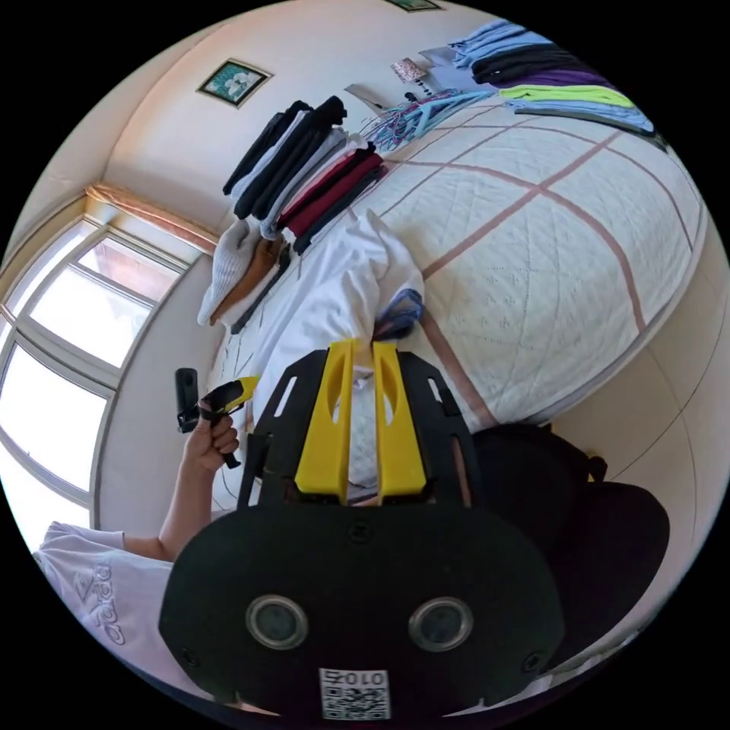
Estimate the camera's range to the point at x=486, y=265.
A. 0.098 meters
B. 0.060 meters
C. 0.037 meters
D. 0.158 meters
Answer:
D
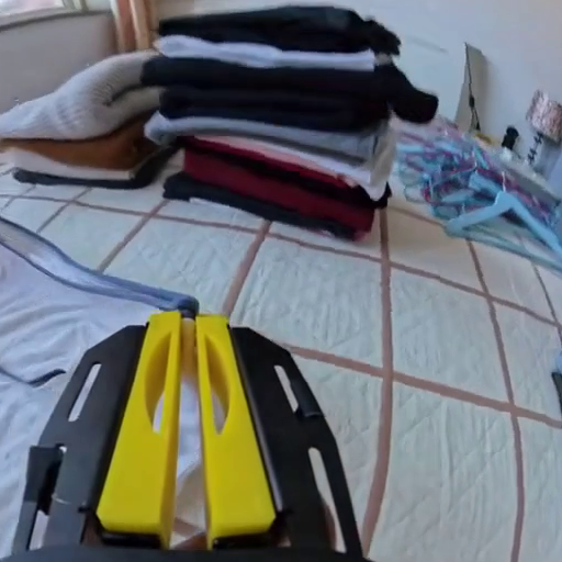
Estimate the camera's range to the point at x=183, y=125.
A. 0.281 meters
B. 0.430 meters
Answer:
B
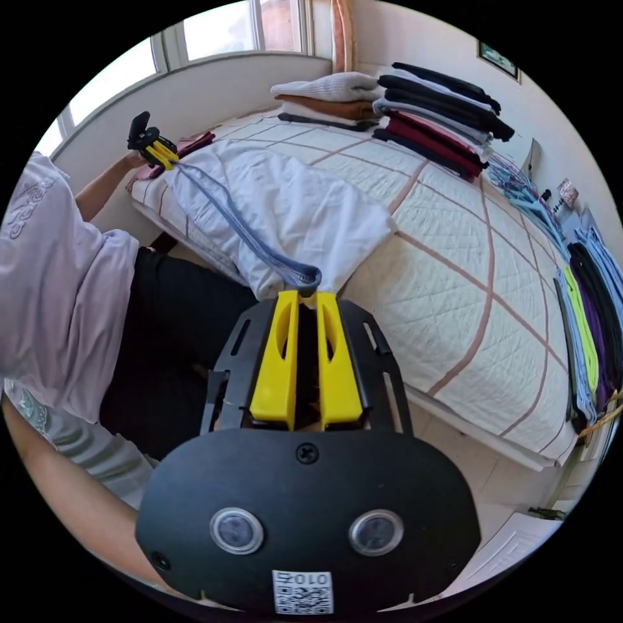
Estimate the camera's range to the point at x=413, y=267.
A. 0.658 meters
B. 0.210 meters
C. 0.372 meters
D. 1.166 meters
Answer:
B
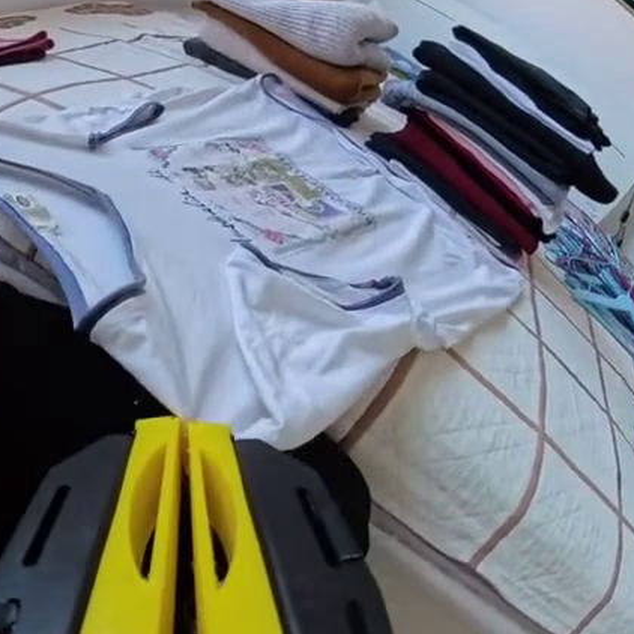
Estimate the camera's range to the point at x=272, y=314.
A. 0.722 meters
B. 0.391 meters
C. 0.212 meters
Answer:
B
